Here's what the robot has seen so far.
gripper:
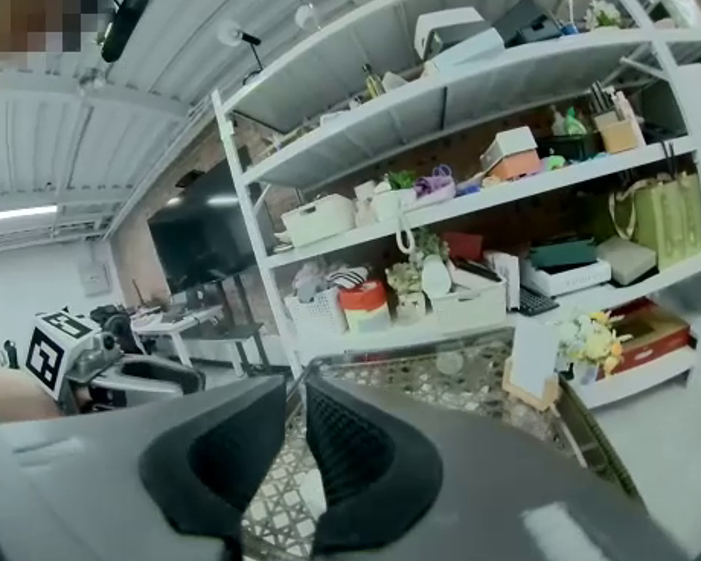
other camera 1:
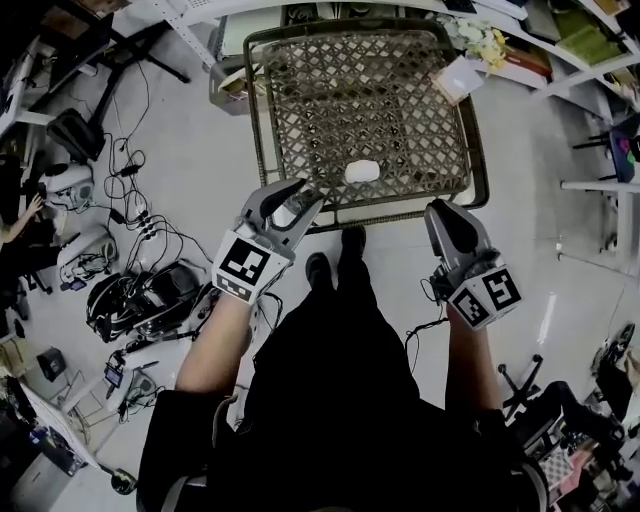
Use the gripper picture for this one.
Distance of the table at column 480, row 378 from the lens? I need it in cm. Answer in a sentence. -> The camera is 46.5cm from the table at column 480, row 378.
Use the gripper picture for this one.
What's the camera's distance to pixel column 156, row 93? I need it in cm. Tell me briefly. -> Close to 116.7cm.
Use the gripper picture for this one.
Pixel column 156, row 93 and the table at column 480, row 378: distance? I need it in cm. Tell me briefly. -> Estimated: 272.4cm.
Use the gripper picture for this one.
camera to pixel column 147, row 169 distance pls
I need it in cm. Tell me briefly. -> 201.4cm, roughly.
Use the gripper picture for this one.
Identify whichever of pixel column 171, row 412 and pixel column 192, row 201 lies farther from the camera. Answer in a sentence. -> The more distant is pixel column 192, row 201.
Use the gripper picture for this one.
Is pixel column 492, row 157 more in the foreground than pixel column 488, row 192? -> no
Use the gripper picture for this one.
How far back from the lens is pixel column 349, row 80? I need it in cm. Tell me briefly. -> Around 96.3cm.
